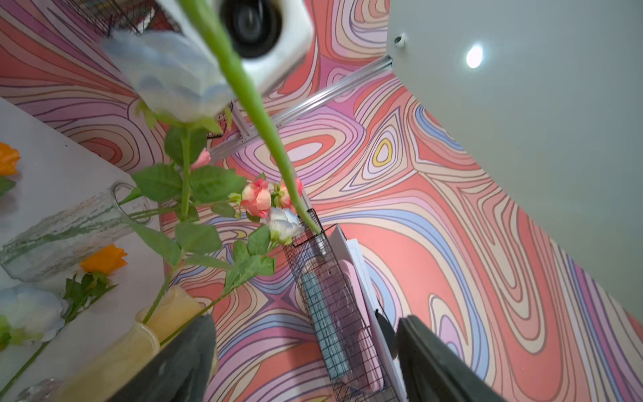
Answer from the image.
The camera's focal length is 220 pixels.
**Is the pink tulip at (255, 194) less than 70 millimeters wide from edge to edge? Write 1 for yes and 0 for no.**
1

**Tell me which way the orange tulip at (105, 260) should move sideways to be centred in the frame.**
right

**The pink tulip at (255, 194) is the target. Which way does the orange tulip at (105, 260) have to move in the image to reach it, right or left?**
right

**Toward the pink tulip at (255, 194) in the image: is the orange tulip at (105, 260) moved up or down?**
up

